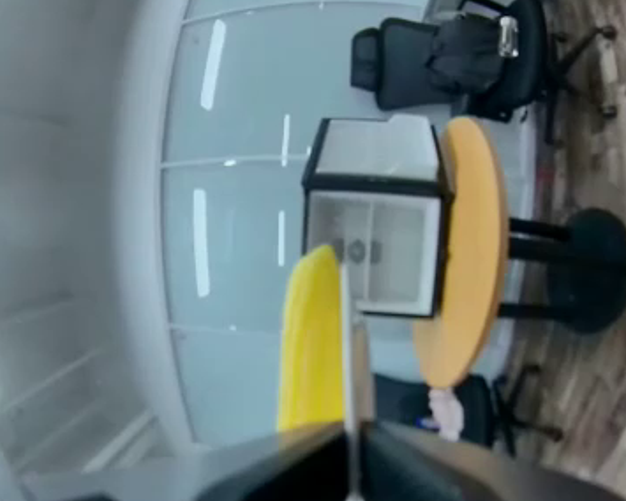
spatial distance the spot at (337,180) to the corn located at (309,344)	0.71 m.
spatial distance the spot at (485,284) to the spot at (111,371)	2.68 m.
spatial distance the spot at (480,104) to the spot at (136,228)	2.12 m.
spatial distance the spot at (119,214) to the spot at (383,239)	1.84 m.
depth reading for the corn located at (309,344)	0.13 m.
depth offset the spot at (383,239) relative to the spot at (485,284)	0.50 m.
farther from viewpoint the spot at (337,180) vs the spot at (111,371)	The spot at (111,371).
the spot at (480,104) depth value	1.00 m.
